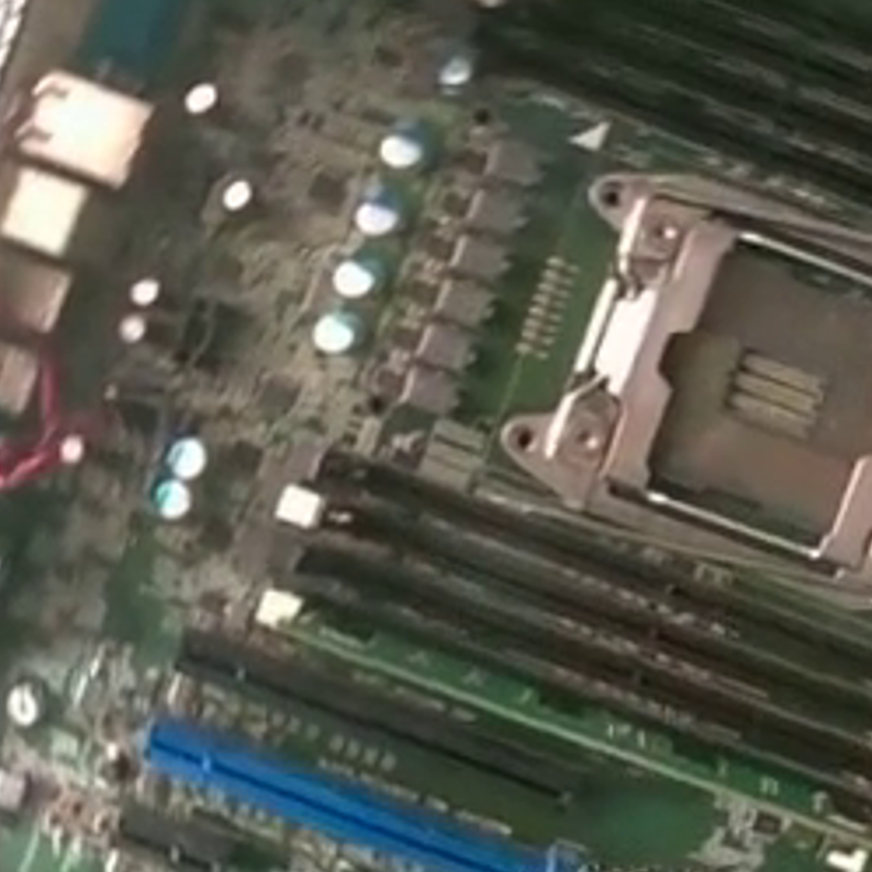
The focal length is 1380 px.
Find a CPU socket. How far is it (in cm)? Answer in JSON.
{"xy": [775, 404], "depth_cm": 29.8}
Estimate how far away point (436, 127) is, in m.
0.301
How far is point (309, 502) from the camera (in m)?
0.282
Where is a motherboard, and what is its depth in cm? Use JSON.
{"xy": [705, 390], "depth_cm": 29.7}
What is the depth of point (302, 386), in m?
0.302
